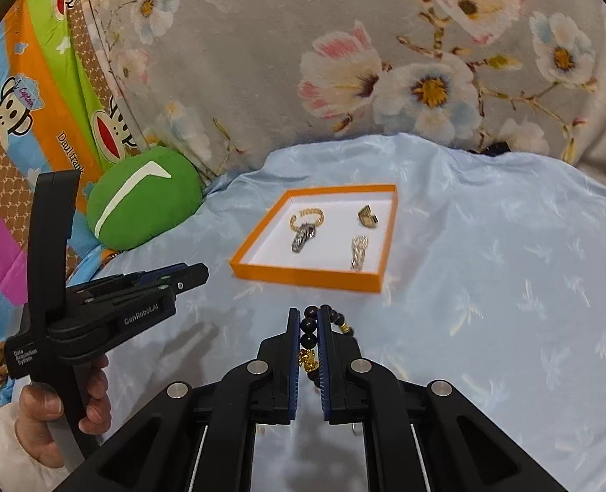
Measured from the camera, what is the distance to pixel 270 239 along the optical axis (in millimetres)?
425

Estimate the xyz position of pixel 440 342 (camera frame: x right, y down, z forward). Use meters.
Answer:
(0.128, 0.090, 0.206)

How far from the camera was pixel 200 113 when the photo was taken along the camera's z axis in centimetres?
53.9

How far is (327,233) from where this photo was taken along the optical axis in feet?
1.292

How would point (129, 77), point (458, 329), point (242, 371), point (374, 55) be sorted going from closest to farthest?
point (242, 371) → point (458, 329) → point (374, 55) → point (129, 77)

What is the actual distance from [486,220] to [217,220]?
50.1 centimetres

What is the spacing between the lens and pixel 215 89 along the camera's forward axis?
485 millimetres

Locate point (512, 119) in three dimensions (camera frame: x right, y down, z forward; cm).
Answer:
(41.1, -25.6, 33.7)

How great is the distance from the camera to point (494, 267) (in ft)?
0.818

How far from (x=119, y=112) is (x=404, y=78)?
757 mm

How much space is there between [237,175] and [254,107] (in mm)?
209

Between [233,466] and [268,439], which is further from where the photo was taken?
[268,439]

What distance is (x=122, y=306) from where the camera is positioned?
0.361 feet

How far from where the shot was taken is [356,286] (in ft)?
0.926

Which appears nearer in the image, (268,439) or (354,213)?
(268,439)

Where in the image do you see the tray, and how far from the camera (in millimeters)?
[308,278], 305 millimeters

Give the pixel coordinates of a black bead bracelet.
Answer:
(310, 336)

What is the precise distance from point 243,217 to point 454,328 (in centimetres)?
42.2

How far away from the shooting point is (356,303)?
274mm
